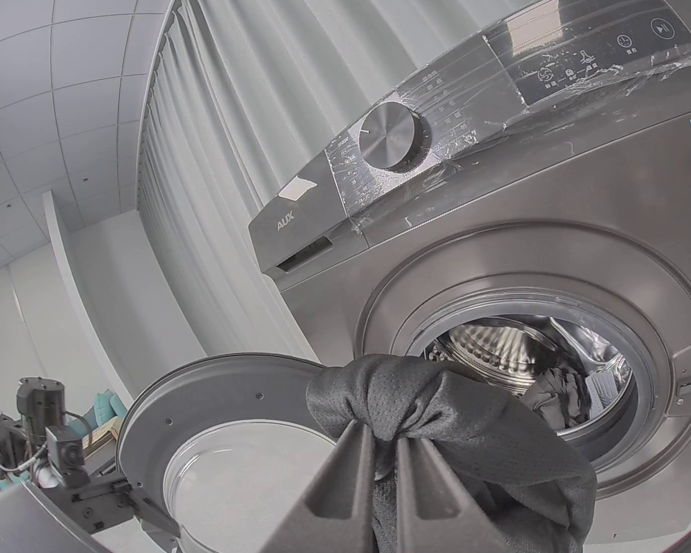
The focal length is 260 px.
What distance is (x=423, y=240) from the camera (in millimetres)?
242

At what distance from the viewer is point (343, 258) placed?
31.5cm

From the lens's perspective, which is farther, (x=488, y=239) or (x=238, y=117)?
(x=238, y=117)

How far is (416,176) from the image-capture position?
0.699ft

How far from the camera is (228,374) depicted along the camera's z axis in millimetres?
314

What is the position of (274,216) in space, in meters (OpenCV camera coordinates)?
(-0.102, -0.085, 0.369)

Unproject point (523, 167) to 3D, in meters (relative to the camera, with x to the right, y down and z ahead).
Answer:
(0.133, -0.084, 0.163)

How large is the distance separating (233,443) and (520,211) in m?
0.421

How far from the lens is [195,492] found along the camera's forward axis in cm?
27.8

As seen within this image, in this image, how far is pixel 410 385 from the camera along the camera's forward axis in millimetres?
74

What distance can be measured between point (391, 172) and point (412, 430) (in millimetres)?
212

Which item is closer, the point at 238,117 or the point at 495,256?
the point at 495,256

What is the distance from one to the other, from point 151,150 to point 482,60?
334.8 cm

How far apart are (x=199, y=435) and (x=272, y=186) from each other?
41.94 inches

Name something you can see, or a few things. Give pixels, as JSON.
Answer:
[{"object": "garment", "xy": [458, 418]}]

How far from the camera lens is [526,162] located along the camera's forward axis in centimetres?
16.0

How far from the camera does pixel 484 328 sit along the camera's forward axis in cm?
56.4

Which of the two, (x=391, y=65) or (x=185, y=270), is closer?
(x=391, y=65)
